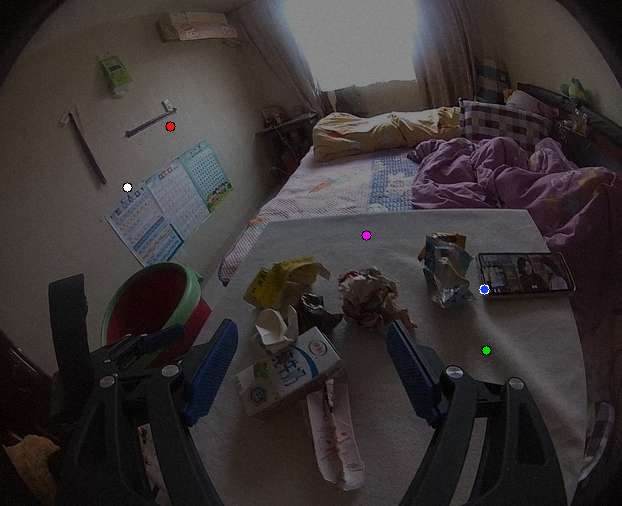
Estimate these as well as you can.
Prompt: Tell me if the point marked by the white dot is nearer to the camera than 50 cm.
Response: No.

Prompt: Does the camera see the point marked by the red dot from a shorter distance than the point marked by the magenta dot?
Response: No.

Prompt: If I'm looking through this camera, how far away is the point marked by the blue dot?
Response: 23.5 cm.

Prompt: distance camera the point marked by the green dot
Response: 19.1 cm.

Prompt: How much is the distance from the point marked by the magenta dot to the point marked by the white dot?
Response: 159.7 cm.

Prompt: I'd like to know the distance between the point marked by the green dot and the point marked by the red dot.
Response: 214.8 cm.

